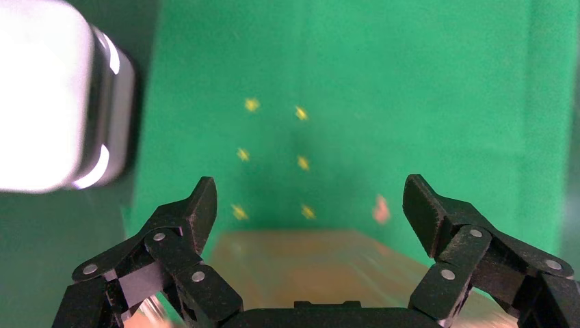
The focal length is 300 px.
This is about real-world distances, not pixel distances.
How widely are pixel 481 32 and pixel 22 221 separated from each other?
63.3 centimetres

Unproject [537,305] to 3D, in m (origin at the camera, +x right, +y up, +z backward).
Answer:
(0.070, -0.039, -0.084)

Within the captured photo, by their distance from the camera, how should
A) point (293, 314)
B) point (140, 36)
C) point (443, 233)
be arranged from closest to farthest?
1. point (293, 314)
2. point (443, 233)
3. point (140, 36)

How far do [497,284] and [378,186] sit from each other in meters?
0.29

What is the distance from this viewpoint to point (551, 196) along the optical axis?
15.95 inches

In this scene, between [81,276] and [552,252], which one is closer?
[81,276]

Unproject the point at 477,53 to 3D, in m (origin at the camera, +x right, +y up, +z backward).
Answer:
(0.250, 0.153, -0.398)

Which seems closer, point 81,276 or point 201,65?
point 81,276

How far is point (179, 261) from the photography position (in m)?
0.09

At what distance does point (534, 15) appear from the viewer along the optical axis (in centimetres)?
40.5

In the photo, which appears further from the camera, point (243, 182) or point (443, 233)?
point (243, 182)

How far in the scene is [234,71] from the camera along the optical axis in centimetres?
37.5

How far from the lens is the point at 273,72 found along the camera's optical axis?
37.8cm

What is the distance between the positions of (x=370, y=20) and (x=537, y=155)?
0.963 ft

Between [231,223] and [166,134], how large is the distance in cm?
13.7

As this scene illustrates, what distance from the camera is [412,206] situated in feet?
0.46

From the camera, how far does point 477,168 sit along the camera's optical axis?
39.7 centimetres

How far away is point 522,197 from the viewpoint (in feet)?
1.32

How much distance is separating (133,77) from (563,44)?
573 millimetres

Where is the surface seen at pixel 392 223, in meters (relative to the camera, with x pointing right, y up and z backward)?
(0.131, -0.073, -0.387)

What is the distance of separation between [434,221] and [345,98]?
0.29 m

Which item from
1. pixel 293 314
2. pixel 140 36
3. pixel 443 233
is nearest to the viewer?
pixel 293 314

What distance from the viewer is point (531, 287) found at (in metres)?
0.09
